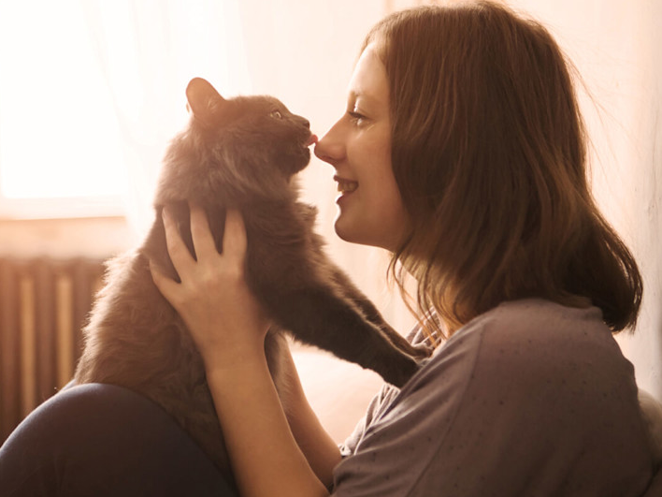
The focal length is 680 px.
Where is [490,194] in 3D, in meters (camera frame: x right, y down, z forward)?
(0.23, -0.08, 0.99)

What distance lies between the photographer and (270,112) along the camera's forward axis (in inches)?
56.9

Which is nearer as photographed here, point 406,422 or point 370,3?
point 406,422

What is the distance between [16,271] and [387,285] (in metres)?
2.18

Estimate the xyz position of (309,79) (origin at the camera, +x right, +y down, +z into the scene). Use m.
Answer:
(-0.09, -0.70, 2.85)

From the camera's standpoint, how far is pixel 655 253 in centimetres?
115

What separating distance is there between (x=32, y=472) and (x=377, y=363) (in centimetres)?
57

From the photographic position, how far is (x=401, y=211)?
3.76ft

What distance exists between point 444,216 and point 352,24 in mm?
2039

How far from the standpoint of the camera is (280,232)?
129 centimetres

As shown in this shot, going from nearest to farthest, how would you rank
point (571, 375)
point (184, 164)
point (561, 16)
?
point (571, 375) < point (184, 164) < point (561, 16)

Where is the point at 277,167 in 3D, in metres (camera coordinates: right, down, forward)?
(-0.11, -0.17, 1.41)

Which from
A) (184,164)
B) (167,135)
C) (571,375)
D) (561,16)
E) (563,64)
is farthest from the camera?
(167,135)

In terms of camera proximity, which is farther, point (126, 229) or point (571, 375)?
point (126, 229)

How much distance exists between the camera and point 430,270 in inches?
41.6

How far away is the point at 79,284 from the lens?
9.93 ft

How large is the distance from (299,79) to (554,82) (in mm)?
1907

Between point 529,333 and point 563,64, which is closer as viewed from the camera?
point 529,333

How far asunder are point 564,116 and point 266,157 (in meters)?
0.59

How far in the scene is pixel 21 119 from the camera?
3.14m

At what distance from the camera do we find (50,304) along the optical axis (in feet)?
9.89

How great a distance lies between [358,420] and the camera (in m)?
1.59

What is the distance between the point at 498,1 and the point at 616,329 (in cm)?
55
